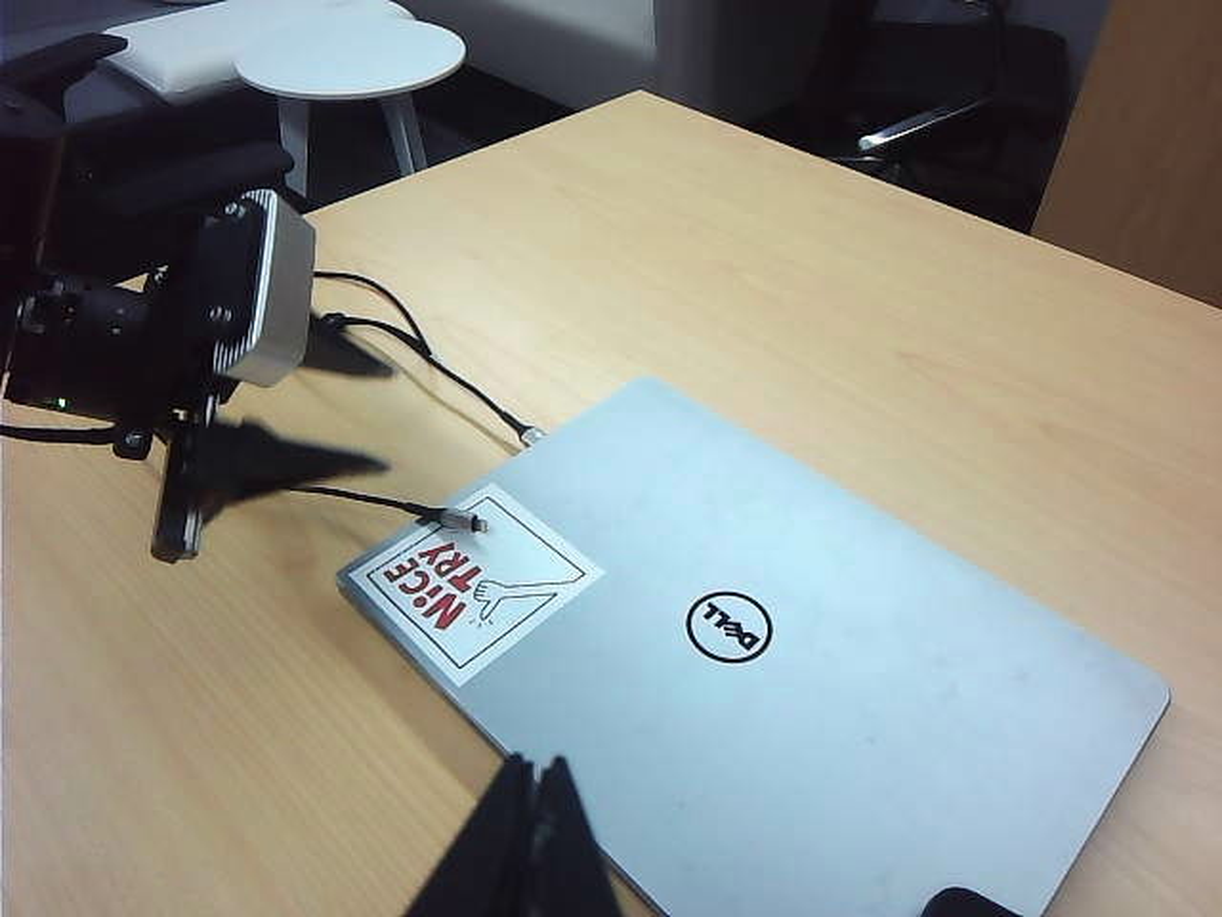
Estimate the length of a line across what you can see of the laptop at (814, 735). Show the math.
Real size ~ 29.4 cm
Endpoints: (474, 533), (1060, 882)
Size in the image = sqrt((1060 - 474)**2 + (882 - 533)**2) = 682 px
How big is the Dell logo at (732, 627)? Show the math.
Real size ~ 3.9 cm
Endpoints: (686, 627), (770, 627)
Size in the image = 770 - 686 = 84 px
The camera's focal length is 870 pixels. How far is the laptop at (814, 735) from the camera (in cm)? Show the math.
Distance = focal length * real size / size in the image = 870 * 29.4 / 682 = 37.5 cm
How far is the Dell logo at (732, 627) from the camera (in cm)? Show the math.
Distance = focal length * real size / size in the image = 870 * 3.9 / 84 = 40.4 cm
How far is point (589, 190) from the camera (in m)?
0.78
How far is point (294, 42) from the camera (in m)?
2.04
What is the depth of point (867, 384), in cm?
57.6
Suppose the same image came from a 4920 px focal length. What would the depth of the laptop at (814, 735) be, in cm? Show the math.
Distance = focal length * real size / size in the image = 4920 * 29.4 / 682 = 212.1 cm
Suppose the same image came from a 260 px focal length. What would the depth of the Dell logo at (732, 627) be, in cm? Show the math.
Distance = focal length * real size / size in the image = 260 * 3.9 / 84 = 12.1 cm
